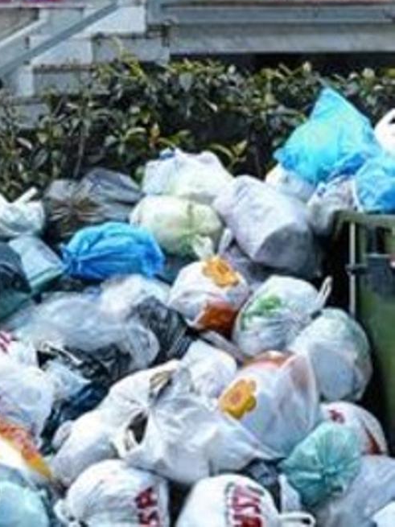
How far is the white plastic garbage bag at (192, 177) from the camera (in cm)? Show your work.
Edges: (145, 167), (232, 180)
Actual span: about 34.7 cm
Apparent span = sqrt((232 - 145)^2 + (180 - 167)^2) = 88 px
Focal length: about 1490 px
Distance = focal length * actual span / apparent span = 1490 * 34.7 / 88 = 587.5 cm
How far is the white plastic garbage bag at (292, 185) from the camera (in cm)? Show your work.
Edges: (269, 171), (310, 197)
Actual span: about 18.1 cm
Apparent span = sqrt((310 - 269)^2 + (197 - 171)^2) = 49 px
Distance = focal length * actual span / apparent span = 1490 * 18.1 / 49 = 550.4 cm
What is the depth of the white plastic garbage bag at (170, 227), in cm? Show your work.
Edges: (130, 214), (220, 238)
Actual span: about 34.2 cm
Apparent span = sqrt((220 - 130)^2 + (238 - 214)^2) = 93 px
Distance = focal length * actual span / apparent span = 1490 * 34.2 / 93 = 547.9 cm
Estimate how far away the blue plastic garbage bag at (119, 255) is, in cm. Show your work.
Edges: (61, 257), (161, 249)
Actual span: about 35.8 cm
Apparent span = sqrt((161 - 61)^2 + (257 - 249)^2) = 100 px
Distance = focal length * actual span / apparent span = 1490 * 35.8 / 100 = 533.4 cm
